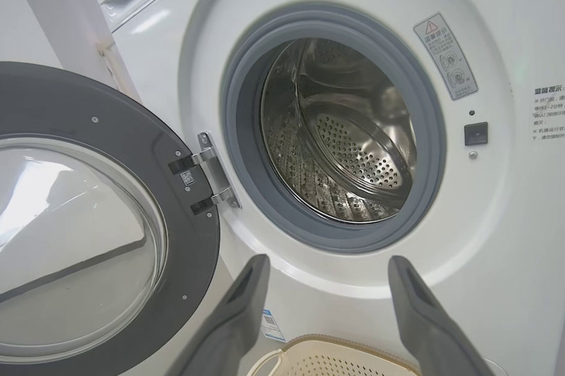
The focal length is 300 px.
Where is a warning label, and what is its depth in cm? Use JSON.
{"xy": [433, 31], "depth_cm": 26.7}
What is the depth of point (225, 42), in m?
0.37
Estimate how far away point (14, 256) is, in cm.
36.7
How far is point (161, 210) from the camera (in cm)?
43.9
